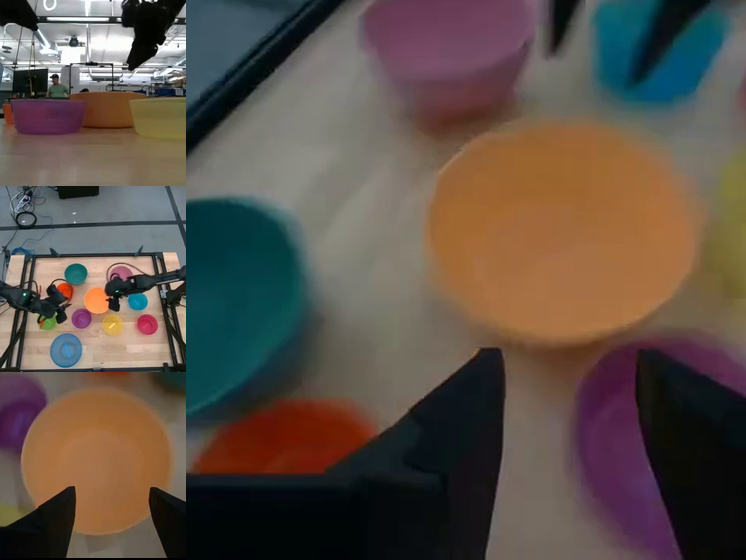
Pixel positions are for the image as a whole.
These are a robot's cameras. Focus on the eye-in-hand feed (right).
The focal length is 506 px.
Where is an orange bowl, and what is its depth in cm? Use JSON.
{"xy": [563, 232], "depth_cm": 38.1}
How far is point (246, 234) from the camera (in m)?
0.328
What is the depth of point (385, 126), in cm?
45.4
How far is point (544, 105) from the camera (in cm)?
46.1
